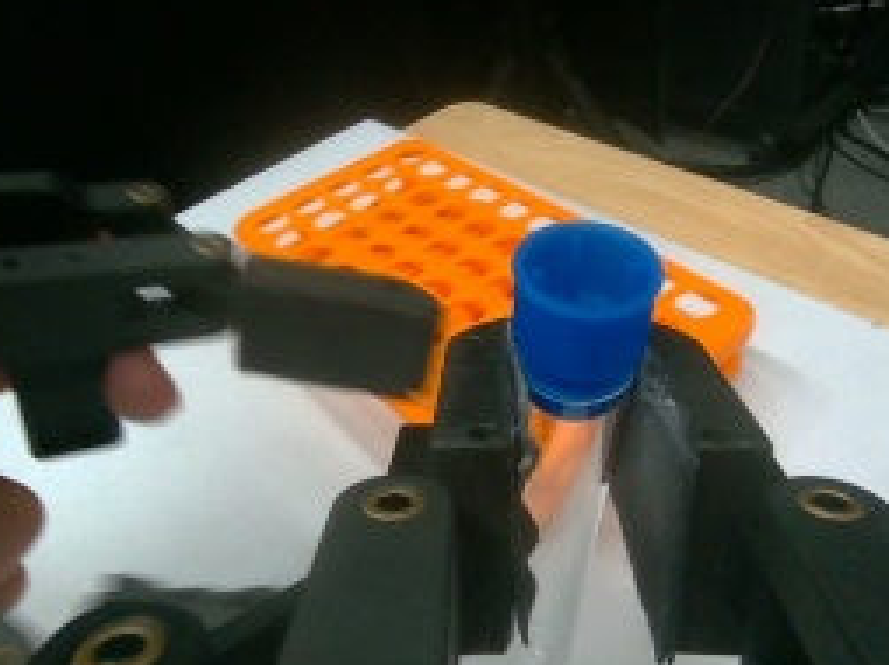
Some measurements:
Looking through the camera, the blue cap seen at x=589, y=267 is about 2.8 in away.
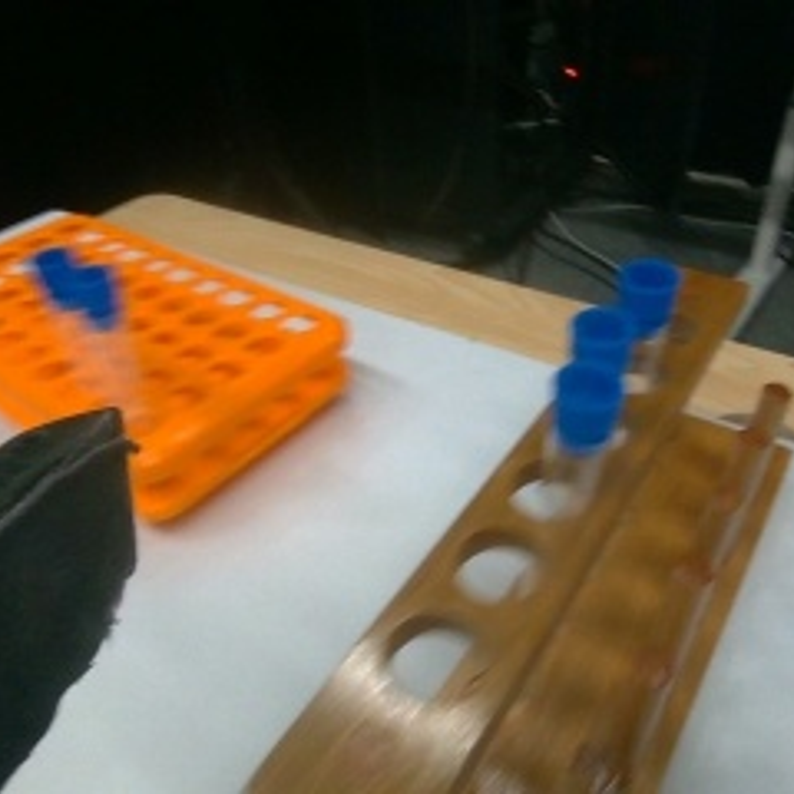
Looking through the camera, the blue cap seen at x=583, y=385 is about 6.6 in away.
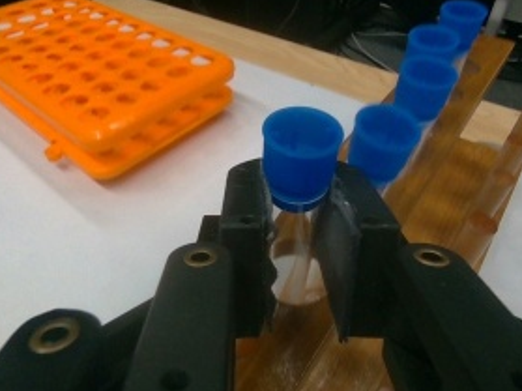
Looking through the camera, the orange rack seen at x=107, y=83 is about 10.7 in away.
